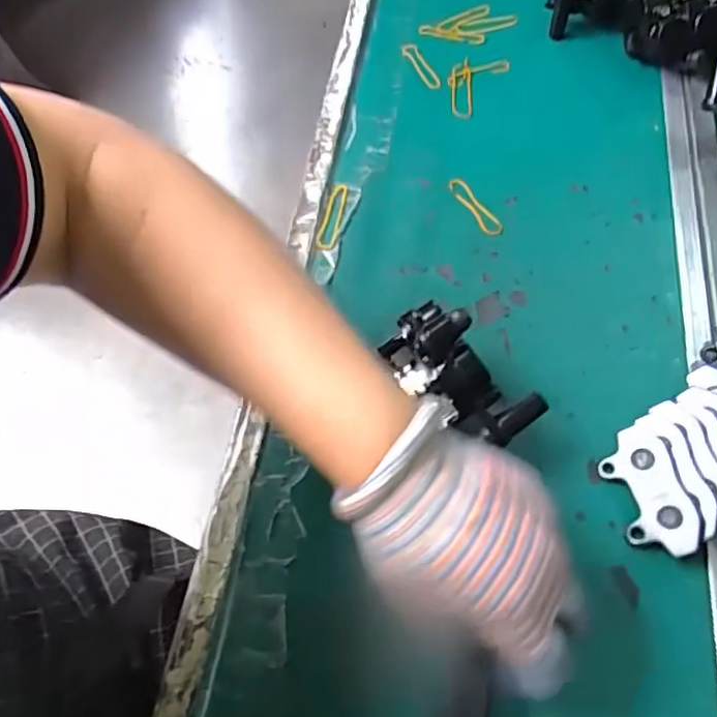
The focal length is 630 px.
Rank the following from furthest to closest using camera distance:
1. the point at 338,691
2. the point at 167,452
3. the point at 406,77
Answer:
the point at 167,452 → the point at 406,77 → the point at 338,691

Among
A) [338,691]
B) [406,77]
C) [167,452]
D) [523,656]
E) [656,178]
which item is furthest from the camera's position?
[167,452]

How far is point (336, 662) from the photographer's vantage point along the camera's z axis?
0.33 metres

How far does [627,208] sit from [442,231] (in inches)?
5.86

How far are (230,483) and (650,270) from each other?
325 millimetres

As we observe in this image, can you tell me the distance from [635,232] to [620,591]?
266 millimetres

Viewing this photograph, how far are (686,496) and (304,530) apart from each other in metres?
0.21

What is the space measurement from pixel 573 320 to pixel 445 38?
0.32 m

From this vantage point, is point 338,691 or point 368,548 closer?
point 368,548

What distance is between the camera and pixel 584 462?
378mm

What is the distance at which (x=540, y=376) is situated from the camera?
40.5 cm

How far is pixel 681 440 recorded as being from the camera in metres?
0.36

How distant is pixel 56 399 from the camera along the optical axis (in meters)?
1.26

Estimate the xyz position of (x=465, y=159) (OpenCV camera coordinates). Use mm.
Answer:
(85, -157, 499)

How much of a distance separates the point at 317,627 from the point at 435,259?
0.26 metres

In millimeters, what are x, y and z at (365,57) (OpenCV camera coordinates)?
(7, -272, 572)

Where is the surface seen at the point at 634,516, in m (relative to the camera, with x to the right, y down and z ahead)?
(0.160, 0.092, 0.359)

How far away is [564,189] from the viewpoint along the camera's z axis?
495 mm

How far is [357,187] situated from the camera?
489 mm

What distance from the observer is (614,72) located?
1.854 feet

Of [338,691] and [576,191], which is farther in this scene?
[576,191]

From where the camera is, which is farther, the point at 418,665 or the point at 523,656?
the point at 418,665

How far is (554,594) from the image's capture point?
25.3cm
